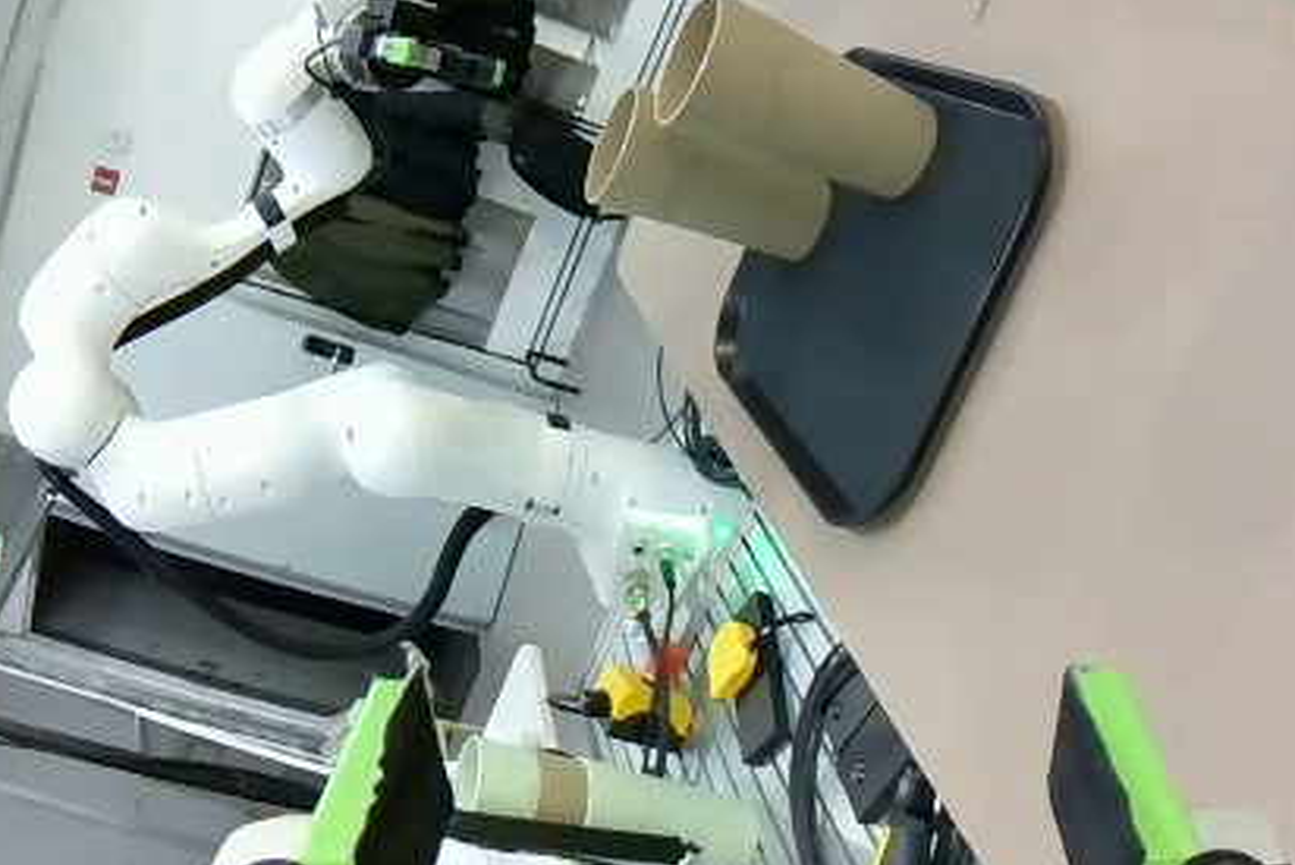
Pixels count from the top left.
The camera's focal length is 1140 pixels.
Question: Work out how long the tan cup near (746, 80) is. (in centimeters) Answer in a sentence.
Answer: The span of the tan cup near (746, 80) along its longest direction is 16.8 cm.

